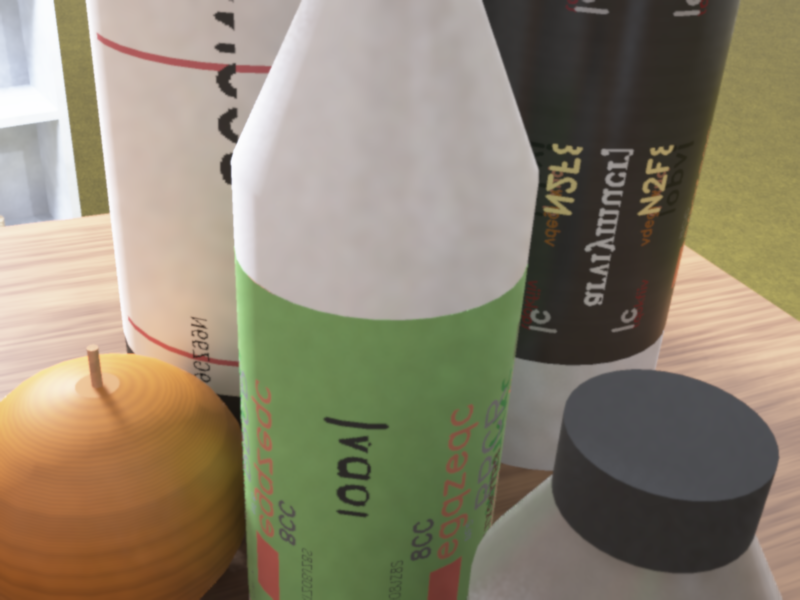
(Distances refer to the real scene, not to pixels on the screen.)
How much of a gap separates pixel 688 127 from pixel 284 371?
0.134m

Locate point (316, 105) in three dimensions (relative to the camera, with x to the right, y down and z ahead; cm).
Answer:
(-1.4, -3.2, 15.3)

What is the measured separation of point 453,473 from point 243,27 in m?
0.105

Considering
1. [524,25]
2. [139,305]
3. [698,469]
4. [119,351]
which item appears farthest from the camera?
[119,351]

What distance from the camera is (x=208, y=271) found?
0.233 meters

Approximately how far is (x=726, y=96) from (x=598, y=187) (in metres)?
2.825

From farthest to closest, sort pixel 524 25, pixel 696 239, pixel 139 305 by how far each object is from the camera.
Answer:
1. pixel 696 239
2. pixel 139 305
3. pixel 524 25

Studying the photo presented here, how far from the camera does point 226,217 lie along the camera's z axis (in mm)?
225

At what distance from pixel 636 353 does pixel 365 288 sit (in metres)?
0.145

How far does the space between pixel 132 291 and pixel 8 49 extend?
64.18 inches

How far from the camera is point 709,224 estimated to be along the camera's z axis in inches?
79.52

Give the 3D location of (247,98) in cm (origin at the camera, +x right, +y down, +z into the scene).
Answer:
(-3.4, -4.5, 21.0)

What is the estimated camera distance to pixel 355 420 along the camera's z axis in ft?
0.565

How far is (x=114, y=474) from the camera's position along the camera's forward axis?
0.198 m

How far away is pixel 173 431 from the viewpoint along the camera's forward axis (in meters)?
0.209

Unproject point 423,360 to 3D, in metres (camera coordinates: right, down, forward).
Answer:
(0.004, 0.011, 0.167)

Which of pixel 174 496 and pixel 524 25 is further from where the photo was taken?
pixel 524 25

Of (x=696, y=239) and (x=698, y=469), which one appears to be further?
(x=696, y=239)

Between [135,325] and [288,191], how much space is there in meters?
0.119

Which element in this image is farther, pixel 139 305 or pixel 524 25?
pixel 139 305

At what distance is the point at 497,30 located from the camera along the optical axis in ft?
0.776

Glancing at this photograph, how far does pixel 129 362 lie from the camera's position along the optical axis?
224 mm

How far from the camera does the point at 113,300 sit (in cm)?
36.8
